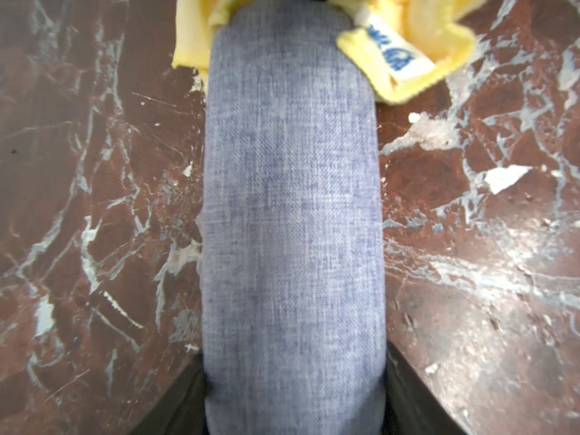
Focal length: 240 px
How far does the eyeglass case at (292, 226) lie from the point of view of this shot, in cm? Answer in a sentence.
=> The eyeglass case at (292, 226) has a depth from the camera of 7.5 cm.
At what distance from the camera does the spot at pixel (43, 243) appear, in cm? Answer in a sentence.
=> The depth of the spot at pixel (43, 243) is 15.8 cm.
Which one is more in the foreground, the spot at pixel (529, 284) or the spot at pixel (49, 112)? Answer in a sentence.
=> Weighing the spot at pixel (529, 284) against the spot at pixel (49, 112) for camera distance, the nearer is the spot at pixel (529, 284).
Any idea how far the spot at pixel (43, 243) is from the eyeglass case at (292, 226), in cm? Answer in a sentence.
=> Measured point to point, the spot at pixel (43, 243) and the eyeglass case at (292, 226) are 17.6 cm apart.
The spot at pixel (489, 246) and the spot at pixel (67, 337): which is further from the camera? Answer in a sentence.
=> Ranking the spot at pixel (489, 246) and the spot at pixel (67, 337) by depth, the farther comes out as the spot at pixel (67, 337).
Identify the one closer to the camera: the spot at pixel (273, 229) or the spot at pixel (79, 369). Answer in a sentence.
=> In the comparison between the spot at pixel (273, 229) and the spot at pixel (79, 369), the closer to the camera is the spot at pixel (273, 229).
